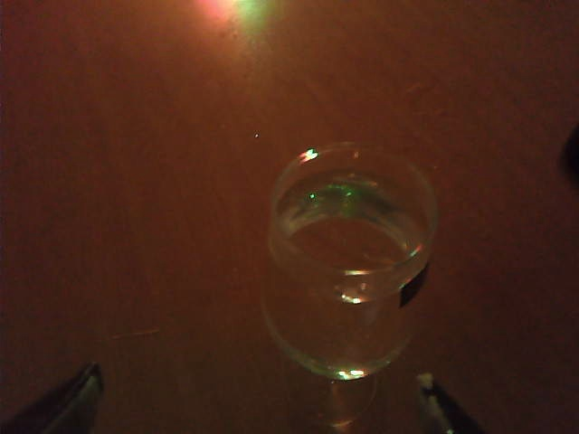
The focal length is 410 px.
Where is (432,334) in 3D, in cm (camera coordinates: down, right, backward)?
(9.6, 11.2, -34.0)

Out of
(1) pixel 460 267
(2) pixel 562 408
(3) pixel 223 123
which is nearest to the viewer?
(2) pixel 562 408

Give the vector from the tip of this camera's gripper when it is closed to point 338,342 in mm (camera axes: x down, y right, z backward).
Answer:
(65, 44, -244)

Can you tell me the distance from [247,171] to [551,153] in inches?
13.02

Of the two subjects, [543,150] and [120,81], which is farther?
[120,81]

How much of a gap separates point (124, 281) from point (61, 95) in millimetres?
313

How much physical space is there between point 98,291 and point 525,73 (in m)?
0.555

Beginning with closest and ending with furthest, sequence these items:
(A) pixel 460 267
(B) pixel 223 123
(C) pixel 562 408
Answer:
1. (C) pixel 562 408
2. (A) pixel 460 267
3. (B) pixel 223 123

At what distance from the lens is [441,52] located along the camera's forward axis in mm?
558

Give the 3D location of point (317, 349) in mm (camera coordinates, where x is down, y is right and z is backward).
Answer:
(108, 16, -336)

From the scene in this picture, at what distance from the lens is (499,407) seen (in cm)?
30.6

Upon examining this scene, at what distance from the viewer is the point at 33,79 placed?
1.867 ft

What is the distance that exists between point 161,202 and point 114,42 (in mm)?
328

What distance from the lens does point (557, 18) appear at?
0.594 m

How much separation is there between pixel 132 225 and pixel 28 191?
0.136 meters

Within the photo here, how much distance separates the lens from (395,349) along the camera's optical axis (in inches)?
13.13

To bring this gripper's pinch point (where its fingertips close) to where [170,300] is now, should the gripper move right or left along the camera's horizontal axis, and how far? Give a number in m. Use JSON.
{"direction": "left", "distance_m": 0.104}

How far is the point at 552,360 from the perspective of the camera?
32.3cm

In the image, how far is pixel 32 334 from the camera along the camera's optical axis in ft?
1.167

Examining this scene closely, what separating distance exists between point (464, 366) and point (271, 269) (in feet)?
0.585

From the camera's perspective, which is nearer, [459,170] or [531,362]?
[531,362]

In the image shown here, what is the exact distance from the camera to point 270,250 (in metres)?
0.392

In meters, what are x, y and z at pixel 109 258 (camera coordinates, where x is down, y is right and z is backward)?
(0.039, -0.180, -0.396)

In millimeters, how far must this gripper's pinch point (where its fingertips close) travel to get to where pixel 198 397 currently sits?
255

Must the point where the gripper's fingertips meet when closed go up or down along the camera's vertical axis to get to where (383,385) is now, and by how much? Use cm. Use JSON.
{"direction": "down", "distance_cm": 9.2}

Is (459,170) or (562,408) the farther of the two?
(459,170)

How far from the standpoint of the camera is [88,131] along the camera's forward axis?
0.501 m
